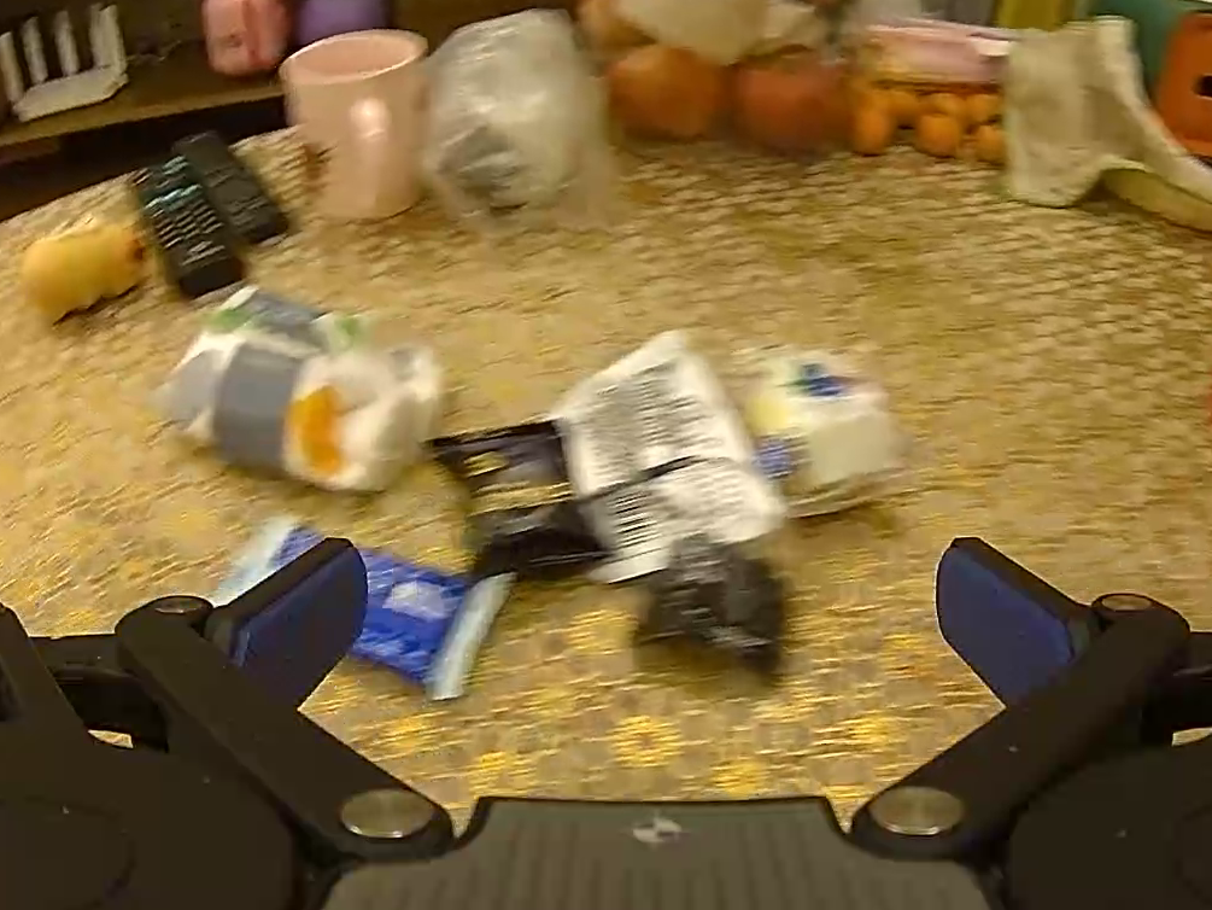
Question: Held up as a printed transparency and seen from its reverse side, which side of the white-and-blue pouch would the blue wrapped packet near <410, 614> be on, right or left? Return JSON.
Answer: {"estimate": "right"}

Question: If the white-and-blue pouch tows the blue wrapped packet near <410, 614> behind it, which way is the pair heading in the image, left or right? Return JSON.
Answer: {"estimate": "right"}

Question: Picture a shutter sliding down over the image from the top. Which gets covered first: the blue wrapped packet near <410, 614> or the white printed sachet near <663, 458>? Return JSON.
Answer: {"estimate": "the white printed sachet"}

